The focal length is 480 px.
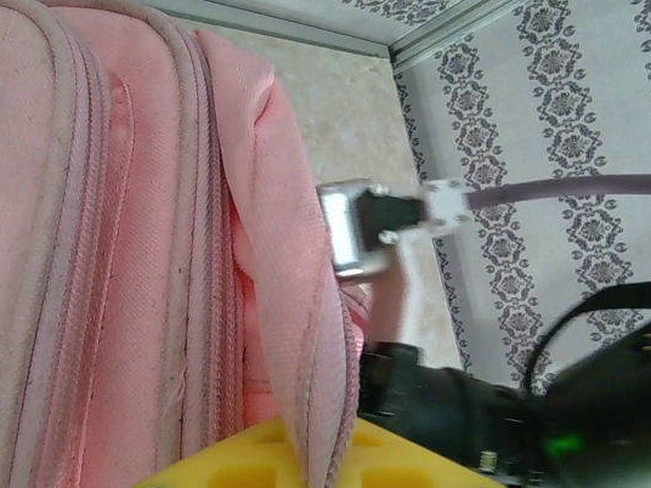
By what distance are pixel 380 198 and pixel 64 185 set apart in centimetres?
11.1

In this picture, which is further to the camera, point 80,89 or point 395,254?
point 395,254

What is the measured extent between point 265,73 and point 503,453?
15.0 cm

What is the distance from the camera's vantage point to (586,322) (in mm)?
681

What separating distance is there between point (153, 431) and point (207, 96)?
0.081 meters

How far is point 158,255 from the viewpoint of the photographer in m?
0.112

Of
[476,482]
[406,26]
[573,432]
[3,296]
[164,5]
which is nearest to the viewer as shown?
[476,482]

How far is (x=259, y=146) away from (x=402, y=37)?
0.761 metres

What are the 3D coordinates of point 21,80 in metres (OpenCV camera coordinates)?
(-0.079, -0.043, 0.124)

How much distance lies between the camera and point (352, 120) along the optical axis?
2.203ft

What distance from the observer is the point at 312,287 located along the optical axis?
8.2 cm

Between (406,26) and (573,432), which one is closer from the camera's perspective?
(573,432)

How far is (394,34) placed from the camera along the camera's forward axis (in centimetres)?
77.2

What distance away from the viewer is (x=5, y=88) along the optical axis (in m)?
0.124

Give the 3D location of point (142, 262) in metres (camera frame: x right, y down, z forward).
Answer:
(-0.043, 0.005, 0.113)

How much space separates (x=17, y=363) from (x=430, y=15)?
2.553ft

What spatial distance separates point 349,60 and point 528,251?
389 mm

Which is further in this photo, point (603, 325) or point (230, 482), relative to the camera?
point (603, 325)

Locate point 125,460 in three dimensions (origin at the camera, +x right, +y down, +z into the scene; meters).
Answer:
(-0.043, 0.046, 0.099)

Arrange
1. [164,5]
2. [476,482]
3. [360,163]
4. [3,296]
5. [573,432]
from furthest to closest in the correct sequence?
[360,163] → [164,5] → [573,432] → [3,296] → [476,482]

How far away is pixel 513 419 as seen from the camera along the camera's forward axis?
0.178 m

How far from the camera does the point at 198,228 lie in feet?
0.365

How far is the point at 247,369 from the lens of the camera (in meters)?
0.109
